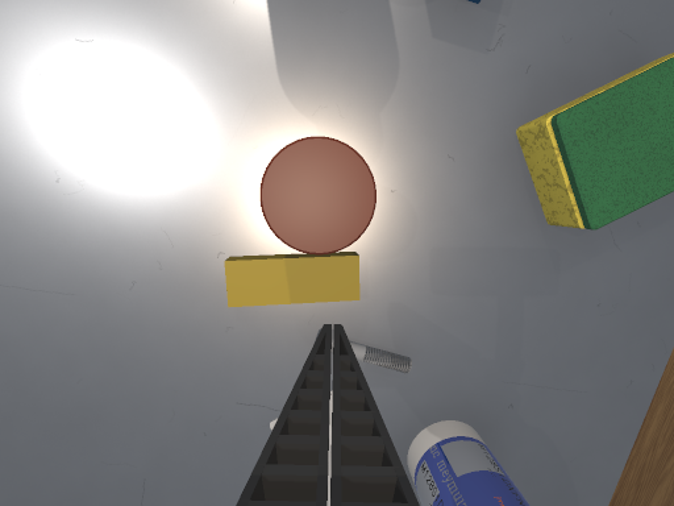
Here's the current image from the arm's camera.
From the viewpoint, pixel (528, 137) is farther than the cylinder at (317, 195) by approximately 2.7 inches.
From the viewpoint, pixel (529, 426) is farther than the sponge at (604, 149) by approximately 2.5 inches.
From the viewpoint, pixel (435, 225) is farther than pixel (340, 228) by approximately 3.1 inches.
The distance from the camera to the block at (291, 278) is 7.1 inches.
